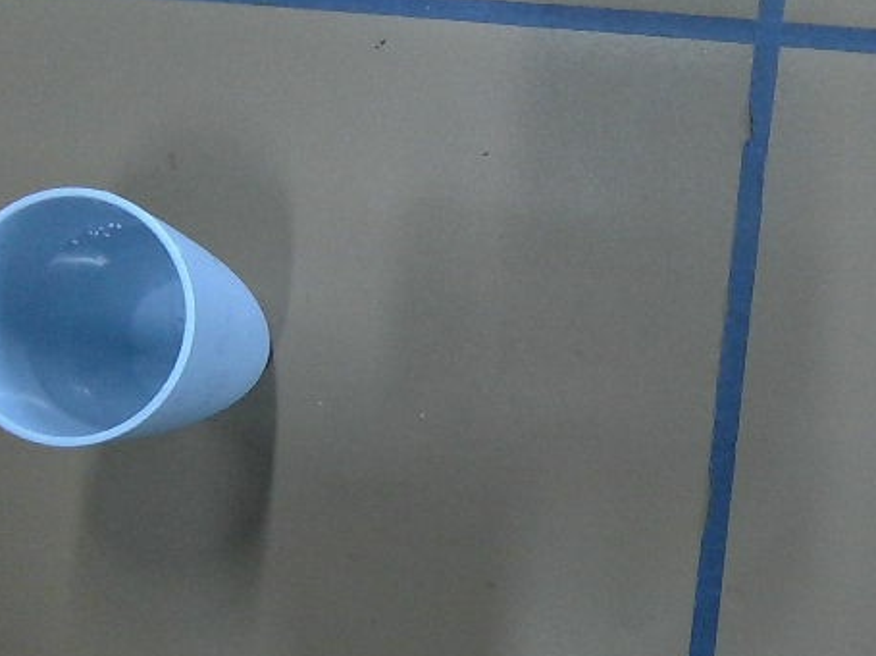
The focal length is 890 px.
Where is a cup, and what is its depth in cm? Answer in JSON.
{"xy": [97, 329], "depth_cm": 33.5}
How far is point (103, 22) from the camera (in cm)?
38.1
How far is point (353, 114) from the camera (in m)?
0.37
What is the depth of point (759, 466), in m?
0.35
